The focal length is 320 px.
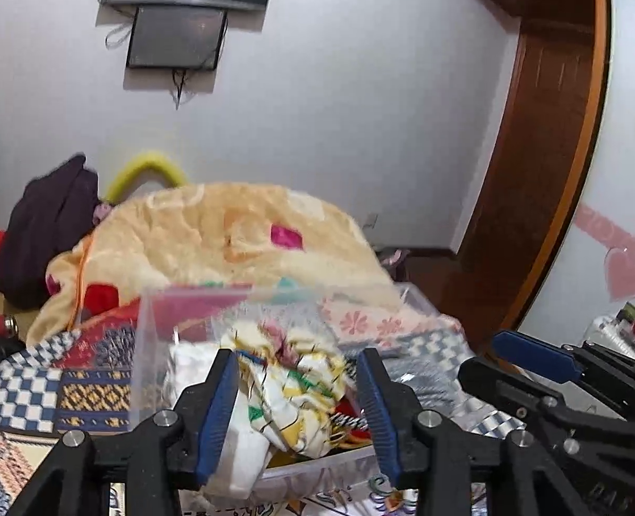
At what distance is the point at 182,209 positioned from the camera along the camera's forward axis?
27.99 inches

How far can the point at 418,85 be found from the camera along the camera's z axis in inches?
63.67

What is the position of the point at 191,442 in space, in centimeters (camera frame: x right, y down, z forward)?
(-3.2, 4.7, 6.8)

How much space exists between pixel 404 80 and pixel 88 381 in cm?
188.6

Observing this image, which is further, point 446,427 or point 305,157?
point 305,157

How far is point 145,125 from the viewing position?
1195mm

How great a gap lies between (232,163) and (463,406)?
1473 millimetres

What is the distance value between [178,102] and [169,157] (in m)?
0.263

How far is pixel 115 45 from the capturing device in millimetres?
945

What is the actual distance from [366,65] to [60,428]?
1777 mm

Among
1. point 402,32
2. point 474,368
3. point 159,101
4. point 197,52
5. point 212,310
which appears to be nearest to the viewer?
point 474,368

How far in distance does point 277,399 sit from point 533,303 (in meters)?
1.464

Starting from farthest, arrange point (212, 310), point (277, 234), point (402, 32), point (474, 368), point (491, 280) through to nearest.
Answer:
point (491, 280)
point (402, 32)
point (277, 234)
point (212, 310)
point (474, 368)

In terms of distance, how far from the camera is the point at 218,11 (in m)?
1.006

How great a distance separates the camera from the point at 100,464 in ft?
0.178

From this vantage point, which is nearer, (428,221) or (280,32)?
(280,32)

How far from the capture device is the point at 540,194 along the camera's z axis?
64.93 inches

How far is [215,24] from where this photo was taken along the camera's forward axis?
1.034 meters

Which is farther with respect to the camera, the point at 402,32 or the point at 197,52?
the point at 402,32

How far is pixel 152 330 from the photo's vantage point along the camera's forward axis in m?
0.221

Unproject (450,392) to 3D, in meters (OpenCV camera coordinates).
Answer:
(0.100, 0.098, 0.210)

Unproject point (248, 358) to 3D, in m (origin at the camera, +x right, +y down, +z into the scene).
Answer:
(-0.037, 0.053, 0.163)

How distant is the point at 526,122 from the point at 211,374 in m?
2.362
